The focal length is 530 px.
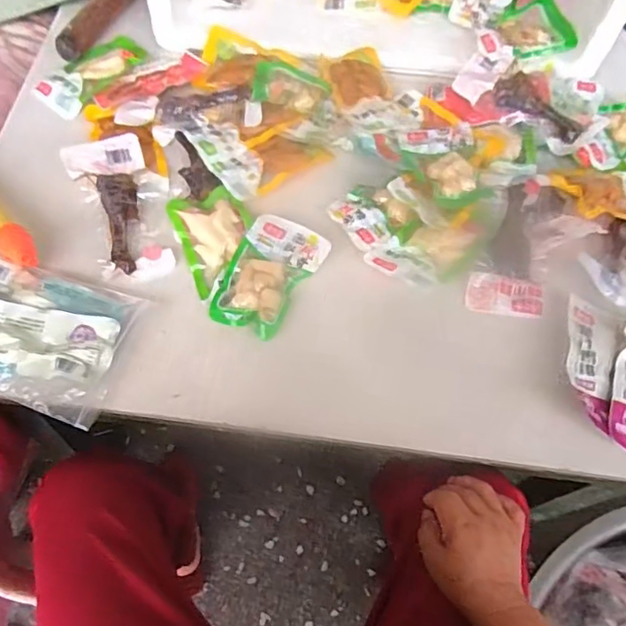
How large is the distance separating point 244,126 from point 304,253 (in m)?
0.177

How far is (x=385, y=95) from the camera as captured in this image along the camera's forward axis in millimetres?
674

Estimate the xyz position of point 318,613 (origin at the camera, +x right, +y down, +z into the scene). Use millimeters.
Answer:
(9, 473, 781)

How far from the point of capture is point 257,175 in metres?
0.600

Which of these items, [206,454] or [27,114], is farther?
[206,454]

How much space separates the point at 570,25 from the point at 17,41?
716 millimetres

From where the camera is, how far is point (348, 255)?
0.558 metres

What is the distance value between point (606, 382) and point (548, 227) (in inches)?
6.96

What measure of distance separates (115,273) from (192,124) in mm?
201

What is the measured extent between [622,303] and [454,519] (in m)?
0.272

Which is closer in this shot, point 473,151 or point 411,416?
point 411,416

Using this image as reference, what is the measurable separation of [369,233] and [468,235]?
4.00 inches

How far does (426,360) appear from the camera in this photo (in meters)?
0.525

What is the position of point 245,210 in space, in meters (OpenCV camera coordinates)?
(-0.073, -0.102, 0.574)

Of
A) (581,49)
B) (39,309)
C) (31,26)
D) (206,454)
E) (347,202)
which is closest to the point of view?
(39,309)

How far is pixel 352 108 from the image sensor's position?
65.2 centimetres

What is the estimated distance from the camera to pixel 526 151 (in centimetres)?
64.2

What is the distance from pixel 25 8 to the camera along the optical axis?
742 mm

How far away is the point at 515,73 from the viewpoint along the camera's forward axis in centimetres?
67.1

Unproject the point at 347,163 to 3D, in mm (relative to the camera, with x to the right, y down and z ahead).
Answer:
(34, -158, 625)

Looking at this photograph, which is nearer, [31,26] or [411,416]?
[411,416]

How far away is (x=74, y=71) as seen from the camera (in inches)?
26.61

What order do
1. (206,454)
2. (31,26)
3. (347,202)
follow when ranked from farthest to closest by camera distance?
(206,454) > (31,26) > (347,202)
